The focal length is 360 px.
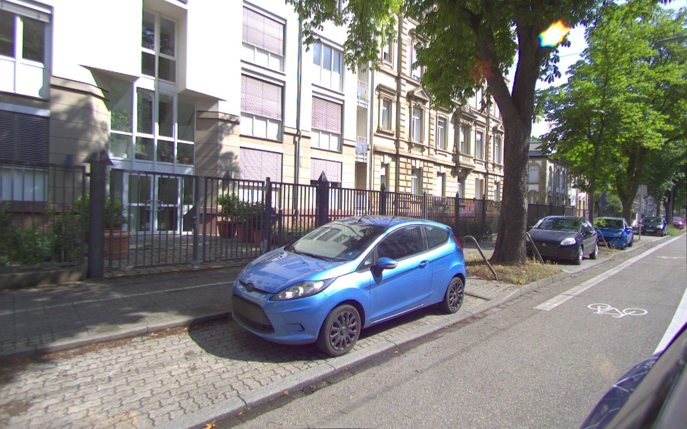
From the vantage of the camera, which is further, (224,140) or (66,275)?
(224,140)

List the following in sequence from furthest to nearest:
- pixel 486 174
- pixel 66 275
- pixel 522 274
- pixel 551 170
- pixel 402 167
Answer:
pixel 551 170 > pixel 486 174 > pixel 402 167 > pixel 522 274 > pixel 66 275

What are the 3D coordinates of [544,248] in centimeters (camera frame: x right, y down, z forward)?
(637, 113, 1102)

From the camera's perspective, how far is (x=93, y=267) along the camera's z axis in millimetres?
6378

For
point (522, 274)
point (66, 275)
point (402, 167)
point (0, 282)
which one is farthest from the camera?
point (402, 167)

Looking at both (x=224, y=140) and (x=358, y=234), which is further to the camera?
(x=224, y=140)

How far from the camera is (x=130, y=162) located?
12.5m

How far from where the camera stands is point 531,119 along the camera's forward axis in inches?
343

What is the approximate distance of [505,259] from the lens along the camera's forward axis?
29.4 ft

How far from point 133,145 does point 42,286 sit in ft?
30.4

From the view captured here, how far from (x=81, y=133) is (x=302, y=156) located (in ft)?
28.3

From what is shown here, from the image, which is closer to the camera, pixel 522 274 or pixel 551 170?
pixel 522 274

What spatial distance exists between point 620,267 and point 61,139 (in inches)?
681

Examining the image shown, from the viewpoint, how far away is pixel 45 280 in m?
5.89

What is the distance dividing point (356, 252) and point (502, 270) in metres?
5.10

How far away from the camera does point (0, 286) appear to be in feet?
18.1

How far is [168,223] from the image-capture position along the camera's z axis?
7327 mm

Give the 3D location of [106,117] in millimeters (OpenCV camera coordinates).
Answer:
(-7770, -3004, 11900)

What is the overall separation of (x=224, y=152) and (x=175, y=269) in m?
7.58

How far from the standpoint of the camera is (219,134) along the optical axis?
1411cm

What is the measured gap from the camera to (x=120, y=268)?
22.2ft

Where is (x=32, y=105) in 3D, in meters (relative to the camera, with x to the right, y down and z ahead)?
(-8.84, -2.91, 10.24)

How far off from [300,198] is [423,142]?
1058 centimetres
